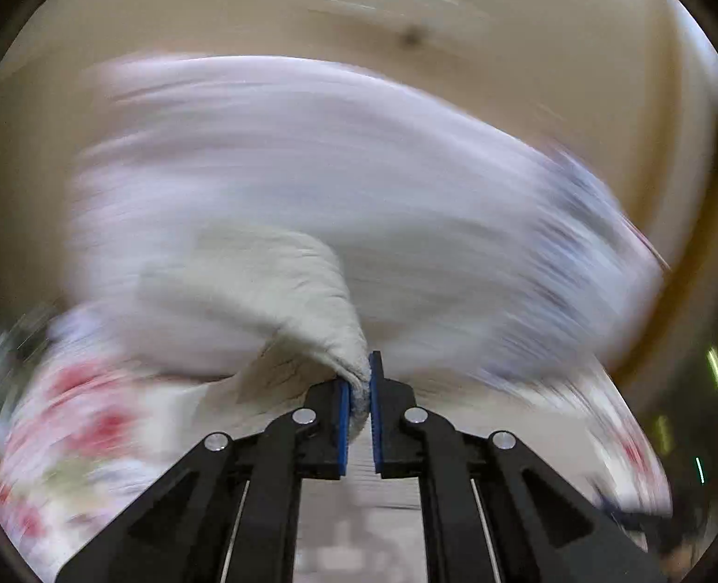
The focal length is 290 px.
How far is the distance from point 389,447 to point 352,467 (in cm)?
22.1

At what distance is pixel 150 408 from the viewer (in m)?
0.207

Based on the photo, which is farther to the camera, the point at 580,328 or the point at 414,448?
the point at 580,328

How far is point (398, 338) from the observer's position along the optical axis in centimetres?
28.6

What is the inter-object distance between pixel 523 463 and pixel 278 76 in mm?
258

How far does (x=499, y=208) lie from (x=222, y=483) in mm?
288

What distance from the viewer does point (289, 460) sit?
59mm

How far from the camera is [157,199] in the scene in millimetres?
151

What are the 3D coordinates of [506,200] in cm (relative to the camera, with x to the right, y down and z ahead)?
(14.7, -9.0, 24.7)

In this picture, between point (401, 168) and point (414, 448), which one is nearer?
point (414, 448)

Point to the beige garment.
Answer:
(287, 285)

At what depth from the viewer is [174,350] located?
0.711ft

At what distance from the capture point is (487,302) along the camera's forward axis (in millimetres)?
297

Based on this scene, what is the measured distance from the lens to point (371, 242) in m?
0.223

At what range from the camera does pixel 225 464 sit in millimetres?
56

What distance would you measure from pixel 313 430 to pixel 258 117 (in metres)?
0.199

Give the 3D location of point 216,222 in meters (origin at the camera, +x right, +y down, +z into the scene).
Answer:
(-0.099, -0.048, 0.177)

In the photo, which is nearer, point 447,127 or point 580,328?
point 447,127
